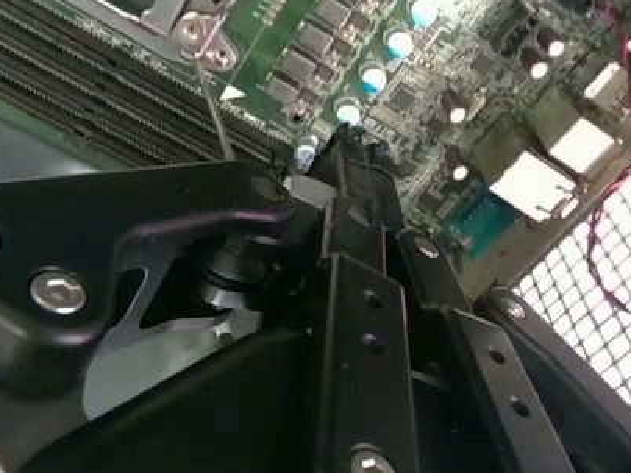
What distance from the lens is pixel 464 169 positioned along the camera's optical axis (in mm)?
209

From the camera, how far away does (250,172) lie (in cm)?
11.2

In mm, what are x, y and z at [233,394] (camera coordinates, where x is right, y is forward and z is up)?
(-10, 74, -19)

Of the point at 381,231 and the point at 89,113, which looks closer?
the point at 381,231

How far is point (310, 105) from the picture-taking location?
0.209 m

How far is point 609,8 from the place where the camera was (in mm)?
184

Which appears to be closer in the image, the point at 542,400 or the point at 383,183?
the point at 542,400

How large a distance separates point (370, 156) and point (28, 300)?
0.338 ft

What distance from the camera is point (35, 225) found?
7.6 centimetres

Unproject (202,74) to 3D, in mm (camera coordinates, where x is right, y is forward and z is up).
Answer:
(-37, 202, 54)

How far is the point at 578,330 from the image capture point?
0.172 metres

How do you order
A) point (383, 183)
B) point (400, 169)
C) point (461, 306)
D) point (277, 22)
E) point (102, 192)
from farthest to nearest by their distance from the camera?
1. point (400, 169)
2. point (277, 22)
3. point (383, 183)
4. point (461, 306)
5. point (102, 192)

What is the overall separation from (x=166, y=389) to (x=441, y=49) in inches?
6.25

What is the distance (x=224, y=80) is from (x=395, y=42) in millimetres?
58

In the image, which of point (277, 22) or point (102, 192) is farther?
point (277, 22)

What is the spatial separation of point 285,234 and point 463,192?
130 millimetres

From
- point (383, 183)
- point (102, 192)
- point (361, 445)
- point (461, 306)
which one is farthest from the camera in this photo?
point (383, 183)

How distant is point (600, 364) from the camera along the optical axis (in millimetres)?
160

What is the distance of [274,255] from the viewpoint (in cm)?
11.2

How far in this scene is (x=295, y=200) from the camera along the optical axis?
0.406 feet

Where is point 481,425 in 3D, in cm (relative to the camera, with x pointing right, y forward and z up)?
(2.1, 8.0, -2.4)

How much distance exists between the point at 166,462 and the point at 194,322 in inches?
1.80

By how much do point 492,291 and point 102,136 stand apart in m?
0.153
